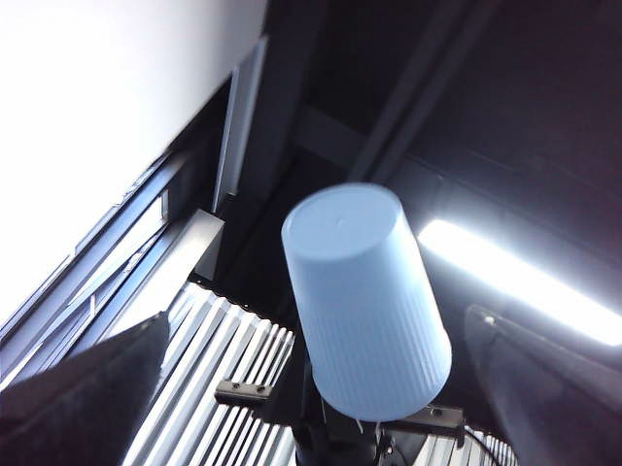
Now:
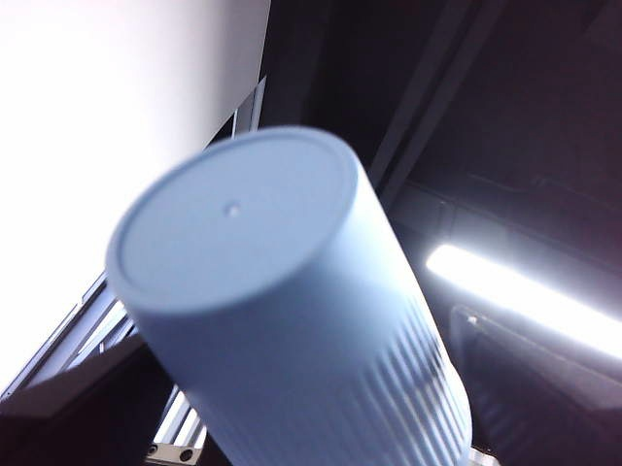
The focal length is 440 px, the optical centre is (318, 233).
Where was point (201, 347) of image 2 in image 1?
moved
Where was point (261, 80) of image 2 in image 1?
[263, 37]
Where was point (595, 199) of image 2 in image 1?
[590, 183]
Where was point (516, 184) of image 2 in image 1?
[514, 164]
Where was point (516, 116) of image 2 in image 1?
[521, 93]
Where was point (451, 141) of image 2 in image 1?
[453, 115]
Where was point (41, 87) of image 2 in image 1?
[39, 30]
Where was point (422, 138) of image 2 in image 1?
[424, 110]
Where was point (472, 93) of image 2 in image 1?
[479, 67]
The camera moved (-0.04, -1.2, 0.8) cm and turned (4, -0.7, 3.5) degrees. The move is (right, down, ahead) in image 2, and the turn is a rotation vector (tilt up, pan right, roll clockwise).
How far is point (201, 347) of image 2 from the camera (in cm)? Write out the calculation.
Match in image 1: it moved, so can't triangulate
Depth ≈ 8.5 cm
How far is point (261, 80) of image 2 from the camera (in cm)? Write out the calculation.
Match in image 1: (263, 37)
Lens distortion: small
Corrected for the turn = (263, 37) rotated by (-4, 0.7, -3.5) degrees = (259, 76)
Disparity in y = 76 - 80 = -4 px, too small to triangulate
Depth ≈ 260.5 cm
